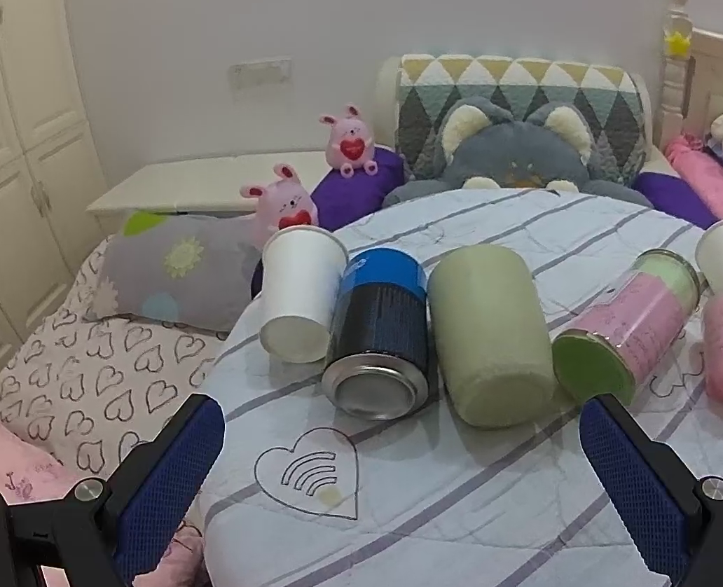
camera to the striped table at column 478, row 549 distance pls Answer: 19.1cm
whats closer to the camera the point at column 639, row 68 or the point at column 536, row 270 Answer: the point at column 536, row 270
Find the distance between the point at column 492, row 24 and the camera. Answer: 98.7cm
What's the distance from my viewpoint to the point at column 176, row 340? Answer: 99.2cm
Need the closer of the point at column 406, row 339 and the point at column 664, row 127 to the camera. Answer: the point at column 406, row 339
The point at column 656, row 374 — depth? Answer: 25.7cm
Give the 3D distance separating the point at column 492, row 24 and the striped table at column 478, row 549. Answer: 122.0cm
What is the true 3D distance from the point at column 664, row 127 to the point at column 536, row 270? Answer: 103.2cm
